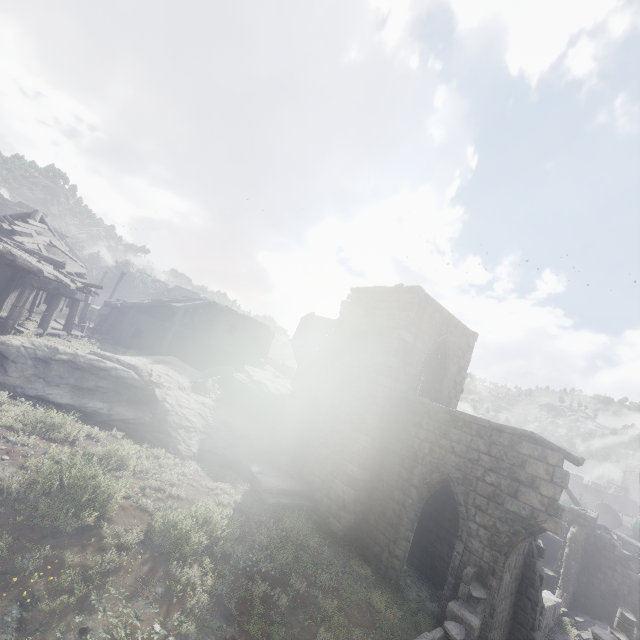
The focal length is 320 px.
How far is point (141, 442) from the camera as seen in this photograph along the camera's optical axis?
40.7 ft

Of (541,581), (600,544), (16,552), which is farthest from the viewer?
(600,544)

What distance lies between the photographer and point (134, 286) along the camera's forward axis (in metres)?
63.6

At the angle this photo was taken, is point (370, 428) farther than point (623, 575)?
No

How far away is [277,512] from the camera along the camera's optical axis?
11.7m

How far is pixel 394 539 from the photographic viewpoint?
11.6 metres

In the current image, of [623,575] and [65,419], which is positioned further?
[623,575]

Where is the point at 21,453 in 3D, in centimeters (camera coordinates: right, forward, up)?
(-744, 798, -333)

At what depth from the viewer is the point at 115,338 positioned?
24.1 m

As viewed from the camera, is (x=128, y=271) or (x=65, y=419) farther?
(x=128, y=271)

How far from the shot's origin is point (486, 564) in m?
9.40

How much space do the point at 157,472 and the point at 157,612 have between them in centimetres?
484

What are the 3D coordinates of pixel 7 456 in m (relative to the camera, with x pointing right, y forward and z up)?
(-7.42, 7.60, -3.24)

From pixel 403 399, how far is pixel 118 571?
10.5 meters

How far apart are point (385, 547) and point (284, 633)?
19.5 feet

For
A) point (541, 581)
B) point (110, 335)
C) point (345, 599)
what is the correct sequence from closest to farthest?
point (345, 599)
point (541, 581)
point (110, 335)

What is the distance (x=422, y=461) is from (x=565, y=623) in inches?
563

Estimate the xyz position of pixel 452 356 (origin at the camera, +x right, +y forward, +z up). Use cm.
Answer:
(661, 1595, -182)

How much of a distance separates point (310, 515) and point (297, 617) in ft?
18.0

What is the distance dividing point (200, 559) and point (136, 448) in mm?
4192

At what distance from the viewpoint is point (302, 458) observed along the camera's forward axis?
1628cm

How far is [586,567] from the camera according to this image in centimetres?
1861

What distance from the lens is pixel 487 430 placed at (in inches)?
424
